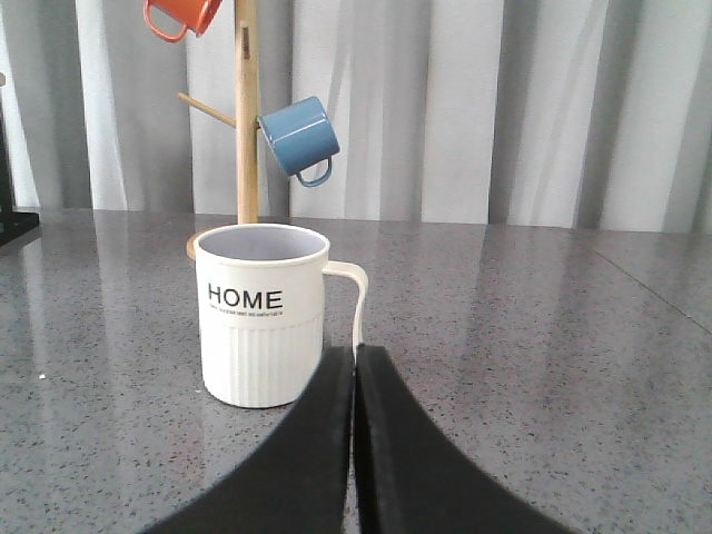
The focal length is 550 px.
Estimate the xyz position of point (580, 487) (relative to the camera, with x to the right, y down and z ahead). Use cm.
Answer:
(11.7, 12.0, 28.5)

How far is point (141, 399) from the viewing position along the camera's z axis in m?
0.34

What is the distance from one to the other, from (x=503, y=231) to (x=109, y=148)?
0.54 metres

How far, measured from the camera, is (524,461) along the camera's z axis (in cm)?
30.3

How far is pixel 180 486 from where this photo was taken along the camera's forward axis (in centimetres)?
27.0

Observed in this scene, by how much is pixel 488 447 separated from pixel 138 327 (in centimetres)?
27.5

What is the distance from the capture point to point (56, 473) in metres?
0.28

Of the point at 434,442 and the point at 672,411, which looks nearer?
the point at 434,442

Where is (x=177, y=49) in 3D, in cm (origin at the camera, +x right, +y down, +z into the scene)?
(-22.2, -26.0, 70.1)

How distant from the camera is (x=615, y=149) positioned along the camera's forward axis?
2.456 ft

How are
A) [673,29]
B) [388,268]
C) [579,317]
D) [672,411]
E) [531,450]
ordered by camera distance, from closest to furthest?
[531,450], [672,411], [579,317], [388,268], [673,29]

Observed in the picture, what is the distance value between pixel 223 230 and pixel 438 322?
20.4 cm

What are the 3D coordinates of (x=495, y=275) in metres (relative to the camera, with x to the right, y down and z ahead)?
(0.153, 0.023, 0.585)

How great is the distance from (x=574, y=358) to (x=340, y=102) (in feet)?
1.46

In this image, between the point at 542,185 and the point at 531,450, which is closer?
the point at 531,450

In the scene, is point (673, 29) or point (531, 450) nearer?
point (531, 450)

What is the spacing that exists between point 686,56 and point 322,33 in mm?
454

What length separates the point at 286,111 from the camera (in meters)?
0.58

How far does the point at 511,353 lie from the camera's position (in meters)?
0.42

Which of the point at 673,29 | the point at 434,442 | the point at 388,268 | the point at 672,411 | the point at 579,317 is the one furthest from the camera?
the point at 673,29

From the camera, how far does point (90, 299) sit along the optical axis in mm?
470

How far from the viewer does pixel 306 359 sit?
340 mm

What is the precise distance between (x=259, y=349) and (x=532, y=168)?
0.55 metres
